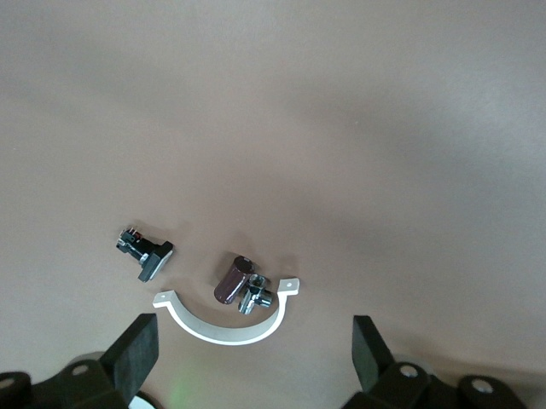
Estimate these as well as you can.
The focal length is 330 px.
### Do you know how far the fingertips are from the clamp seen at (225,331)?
Approx. 33.9 cm.

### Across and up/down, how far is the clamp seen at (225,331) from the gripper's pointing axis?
Left by 6.3 cm, down by 14.4 cm.

